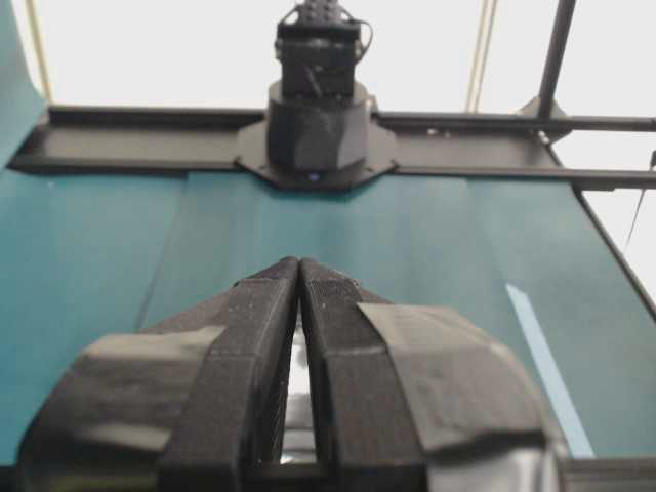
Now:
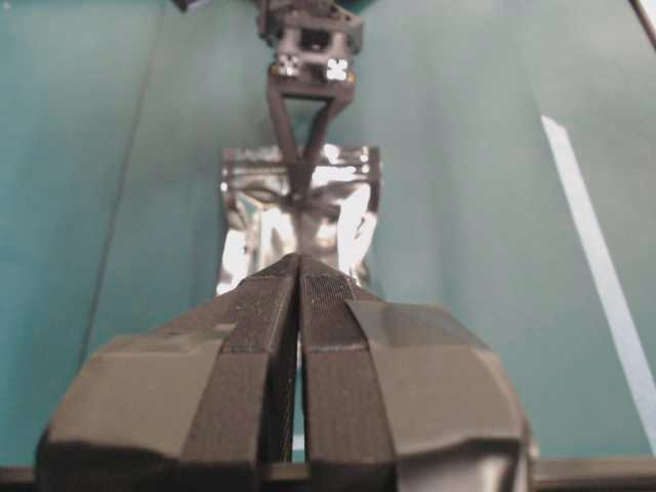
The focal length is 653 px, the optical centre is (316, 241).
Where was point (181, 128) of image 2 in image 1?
[192, 244]
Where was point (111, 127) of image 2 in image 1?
[129, 241]
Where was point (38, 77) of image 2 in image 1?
[69, 203]
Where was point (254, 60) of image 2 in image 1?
[258, 199]
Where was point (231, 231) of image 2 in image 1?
hidden
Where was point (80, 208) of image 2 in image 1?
[96, 299]
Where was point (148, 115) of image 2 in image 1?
[163, 234]
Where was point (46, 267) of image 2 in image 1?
[61, 342]
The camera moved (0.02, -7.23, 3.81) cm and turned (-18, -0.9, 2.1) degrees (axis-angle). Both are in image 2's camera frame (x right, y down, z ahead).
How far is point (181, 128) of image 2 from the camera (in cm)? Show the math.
Same point in image 1: (192, 244)
Lens distortion: small
Without the rotation = (192, 244) rotated by (18, 0.9, -2.1) degrees = (193, 37)
Disparity in y = 37 - 128 = -91 px
Pixels from centre = 37 - 241 = -204 px
Depth = (focal length * move down - pixels from centre * move ahead) / disparity = (653 * (-7.23) - (-204) * 3.81) / (-91) = (-4721.19 - (-777.24)) / (-91) = -3943.95 / (-91) = 43.3 cm
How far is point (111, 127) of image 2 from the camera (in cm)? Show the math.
Same point in image 1: (129, 241)
Lens distortion: small
Without the rotation = (129, 241) rotated by (18, 0.9, -2.1) degrees = (127, 37)
Disparity in y = 37 - 127 = -90 px
Pixels from centre = 37 - 241 = -204 px
Depth = (focal length * move down - pixels from centre * move ahead) / disparity = (653 * (-7.23) - (-204) * 3.81) / (-90) = (-4721.19 - (-777.24)) / (-90) = -3943.95 / (-90) = 43.8 cm
